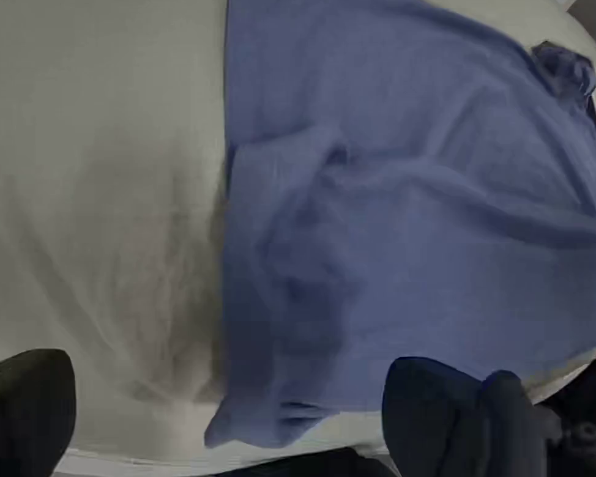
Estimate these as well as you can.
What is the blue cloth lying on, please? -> A pale, cream-coloured surface.
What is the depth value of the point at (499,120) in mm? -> 286
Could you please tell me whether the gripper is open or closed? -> It is open.
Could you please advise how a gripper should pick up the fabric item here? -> Pinch a raised fold or loose edge gently, then lift slowly so it doesn't slip or snag.
